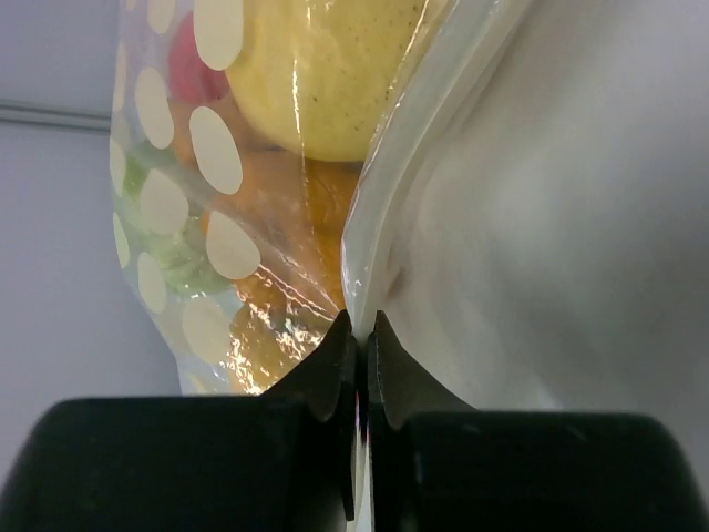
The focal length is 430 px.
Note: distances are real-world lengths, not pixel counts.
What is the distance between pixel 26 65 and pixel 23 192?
18.5 cm

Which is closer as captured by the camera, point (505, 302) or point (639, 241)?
point (639, 241)

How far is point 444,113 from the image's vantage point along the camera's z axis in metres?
0.13

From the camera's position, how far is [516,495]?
1.17 inches

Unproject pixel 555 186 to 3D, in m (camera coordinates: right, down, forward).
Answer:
(0.057, -0.023, 0.125)

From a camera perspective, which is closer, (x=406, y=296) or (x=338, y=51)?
(x=338, y=51)

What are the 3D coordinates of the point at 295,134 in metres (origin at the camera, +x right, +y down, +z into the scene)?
(-0.022, -0.045, 0.148)

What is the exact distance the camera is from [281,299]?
172 mm

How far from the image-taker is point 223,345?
0.20 m

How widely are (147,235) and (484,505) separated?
0.23 meters

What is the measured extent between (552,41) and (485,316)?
0.285 feet

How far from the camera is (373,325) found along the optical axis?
5.13 inches

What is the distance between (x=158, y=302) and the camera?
225 mm

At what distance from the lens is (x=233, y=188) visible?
0.570 ft

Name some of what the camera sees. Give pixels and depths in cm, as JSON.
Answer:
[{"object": "fake food", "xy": [321, 67], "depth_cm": 13.6}]

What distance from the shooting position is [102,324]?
628 mm
